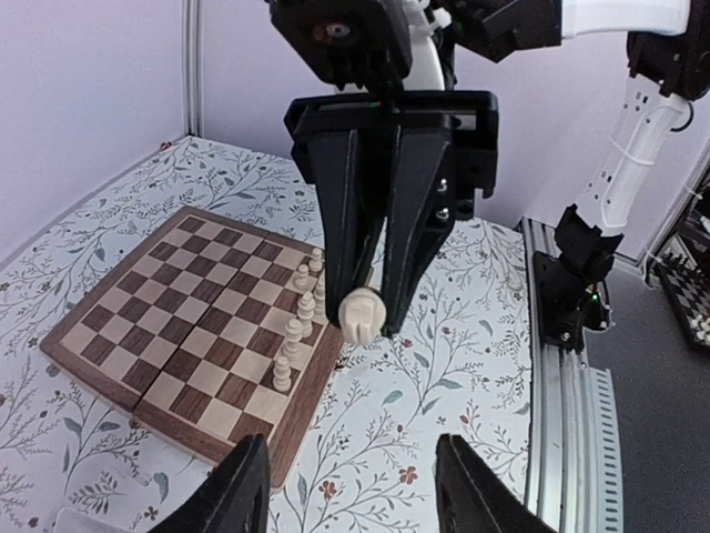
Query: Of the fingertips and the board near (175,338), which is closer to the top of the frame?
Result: The board near (175,338) is nearer the top of the frame than the fingertips.
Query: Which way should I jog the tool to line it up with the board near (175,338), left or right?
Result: I'm going with left.
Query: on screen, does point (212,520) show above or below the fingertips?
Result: In the camera image, point (212,520) is below the fingertips.
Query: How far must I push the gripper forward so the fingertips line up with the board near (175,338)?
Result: Something like 21.3 centimeters.
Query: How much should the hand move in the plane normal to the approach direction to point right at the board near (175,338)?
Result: Move 17.5 centimeters left and 12.8 centimeters down.
